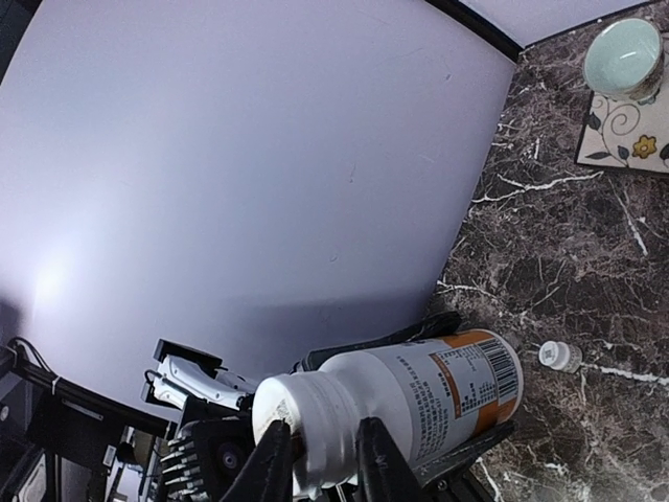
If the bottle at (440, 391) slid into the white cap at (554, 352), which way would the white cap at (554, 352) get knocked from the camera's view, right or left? right
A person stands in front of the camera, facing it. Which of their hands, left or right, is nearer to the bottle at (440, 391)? left
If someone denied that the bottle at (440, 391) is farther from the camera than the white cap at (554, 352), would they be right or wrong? right
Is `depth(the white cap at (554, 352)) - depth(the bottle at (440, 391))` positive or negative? positive
